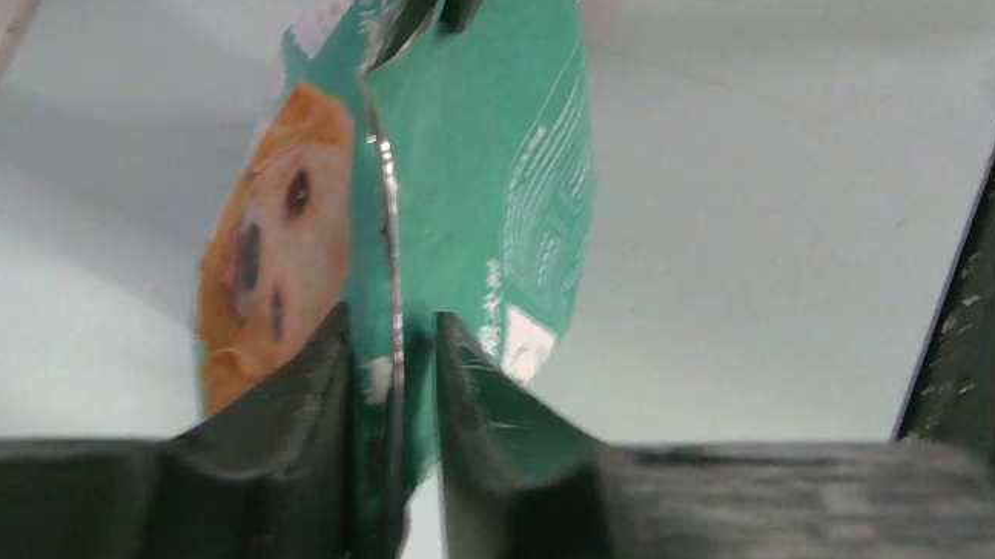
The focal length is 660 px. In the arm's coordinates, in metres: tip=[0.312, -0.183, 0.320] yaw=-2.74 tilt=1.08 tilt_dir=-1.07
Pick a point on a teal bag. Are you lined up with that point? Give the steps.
Teal bag: at (475, 100)
Where the gripper would land if it went straight down: (394, 322)
Gap right in the picture ≈ 0.019 m
Gap up in the picture ≈ 0.053 m
Picture right, in the arm's axes = (cos(yaw), sin(yaw)) = (cos(-2.74), sin(-2.74)) = (-0.920, -0.391)
Picture up, in the arm's axes = (-sin(yaw), cos(yaw)) = (0.391, -0.920)
Move = gap right * picture right + gap up * picture up = 0.019 * (-0.920, -0.391) + 0.053 * (0.391, -0.920) = (0.003, -0.056) m
New position = tip + move = (0.312, -0.183) + (0.003, -0.056) = (0.315, -0.239) m
Length of the move = sqrt(0.003^2 + (-0.056)^2) = 0.056 m
Lined up (within 0.02 m)? 0.056 >= 0.02, so no
